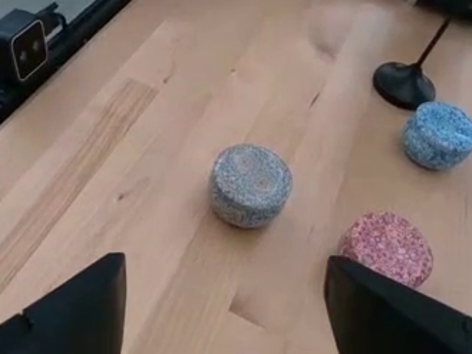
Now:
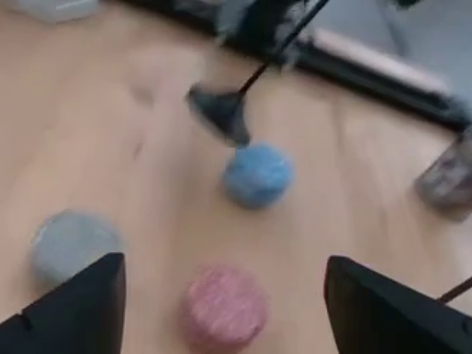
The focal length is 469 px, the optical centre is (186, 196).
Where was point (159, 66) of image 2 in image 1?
[345, 21]
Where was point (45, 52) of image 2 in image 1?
[235, 4]
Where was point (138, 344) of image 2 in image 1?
[297, 272]
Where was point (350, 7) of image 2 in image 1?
out of view
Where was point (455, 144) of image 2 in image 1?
out of view
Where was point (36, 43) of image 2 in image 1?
out of view
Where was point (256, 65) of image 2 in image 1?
[452, 24]
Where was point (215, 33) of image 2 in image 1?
out of view
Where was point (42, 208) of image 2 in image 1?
[222, 142]
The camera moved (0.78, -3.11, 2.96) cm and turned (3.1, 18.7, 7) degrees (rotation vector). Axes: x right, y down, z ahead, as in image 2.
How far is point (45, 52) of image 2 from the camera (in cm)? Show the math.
Match in image 1: (235, 4)
Lens distortion: small
Corrected for the turn = (235, 4) rotated by (-3.1, -18.7, -7) degrees = (58, 33)
Disparity in y = 33 − 52 = -19 px
Pixels from centre = 33 − 196 = -163 px
Depth = (focal length × move down − pixels from centre × move ahead) / disparity = (469 × (-3.11) − (-163) × 2.96) / (-19) = (-1458.59 − (-482.48)) / (-19) = -976.11 / (-19) = 51.4 cm
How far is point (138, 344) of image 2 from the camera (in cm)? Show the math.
Match in image 1: (297, 272)
Lens distortion: small
Corrected for the turn = (297, 272) rotated by (-3.1, -18.7, -7) degrees = (152, 292)
Disparity in y = 292 − 344 = -52 px
Pixels from centre = 292 − 196 = 96 px
Depth = (focal length × move down − pixels from centre × move ahead) / disparity = (469 × (-3.11) − 96 × 2.96) / (-52) = (-1458.59 − 284.16) / (-52) = -1742.75 / (-52) = 33.5 cm
